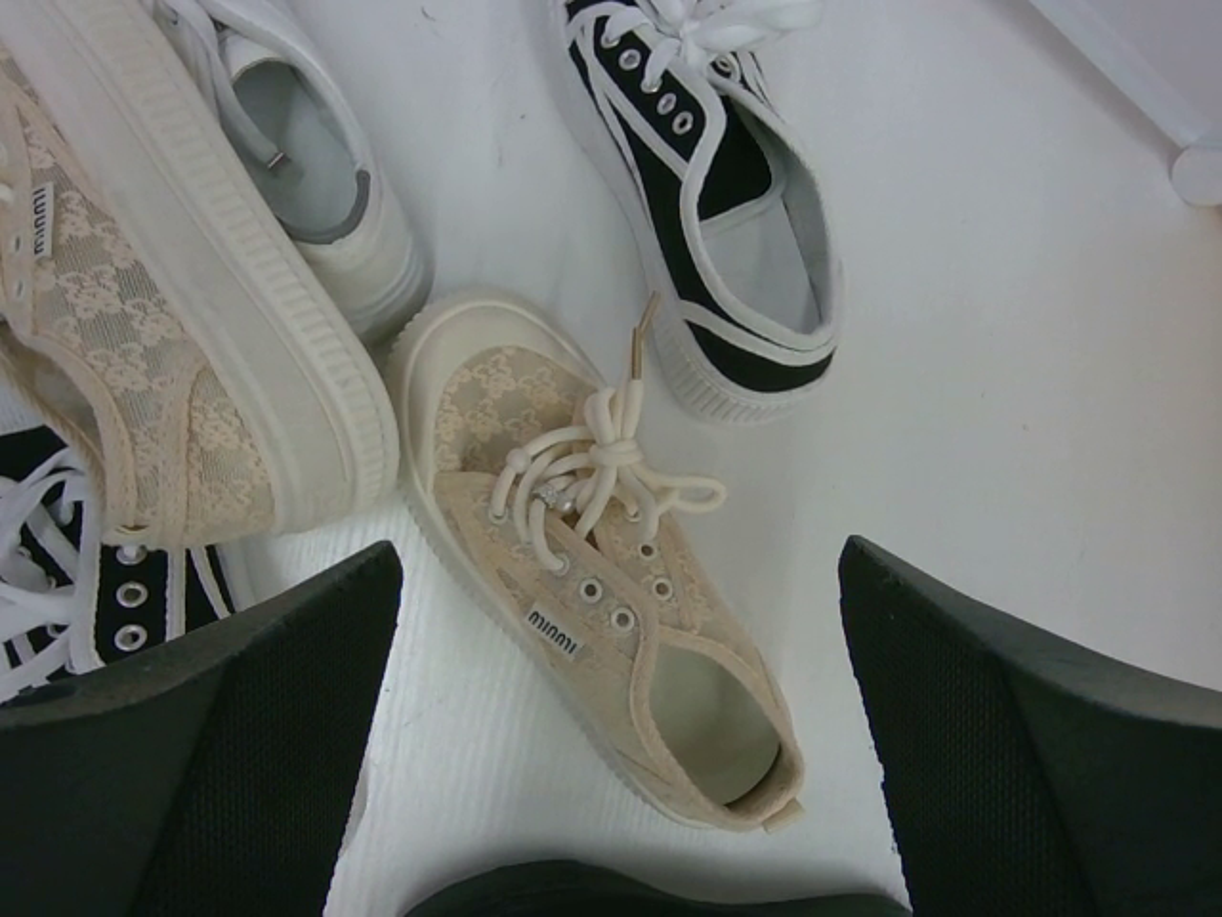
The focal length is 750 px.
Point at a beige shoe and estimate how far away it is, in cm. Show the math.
Pixel: (541, 505)
Edge pixels: (457, 298), (746, 828)
Apparent size = √((746 − 457)² + (828 − 298)²) = 604 px
Physical size ≈ 22.6 cm
Depth = focal length × physical size ÷ apparent size = 750 × 22.6 ÷ 604 = 28.1 cm
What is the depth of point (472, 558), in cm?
29.3
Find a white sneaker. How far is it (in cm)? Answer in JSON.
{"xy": [260, 75], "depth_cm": 28.6}
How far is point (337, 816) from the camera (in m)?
0.115
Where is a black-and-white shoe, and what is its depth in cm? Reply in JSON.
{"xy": [659, 81], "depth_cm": 29.1}
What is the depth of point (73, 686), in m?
0.078
